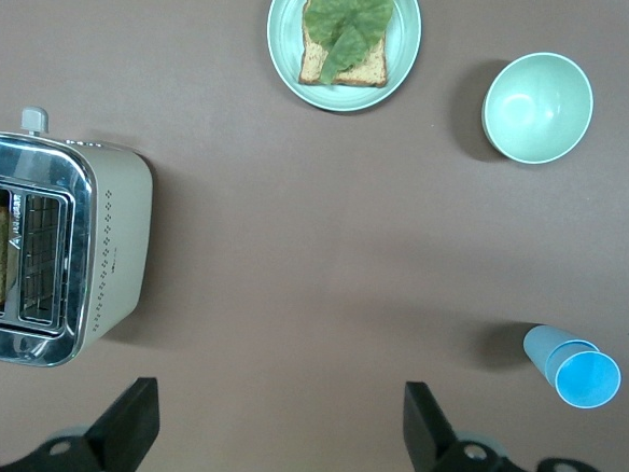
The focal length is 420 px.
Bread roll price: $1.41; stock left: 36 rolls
Which one is closer up, the spot at (317, 68) or the spot at (350, 343)? Tell me briefly.
=> The spot at (317, 68) is closer.
I'd like to know the distance between the spot at (604, 56) and the spot at (317, 68). [m] Tell me briefly.
=> It comes to 0.388m.
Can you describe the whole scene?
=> A grey surface seen from above holds a toaster, a pale green bowl, blue cups and a plate with green leaves on a slice of bread. The toaster is on the left, and the bowl and cups are on the right. Two dark gripper fingers reach in from the bottom edge.
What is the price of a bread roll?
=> The price of a bread roll is $1.41.
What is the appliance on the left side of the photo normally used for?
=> It is normally used for toasting slices of bread.
Let me know the depth of the toaster @ (54, 264). [m] Tell me briefly.
=> 0.461m or so.
Any idea how far the spot at (360, 295) is from the toaster @ (54, 264), in m? Tell me briefly.
=> About 0.400m, straight-line.
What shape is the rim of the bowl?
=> The rim of the bowl is round.
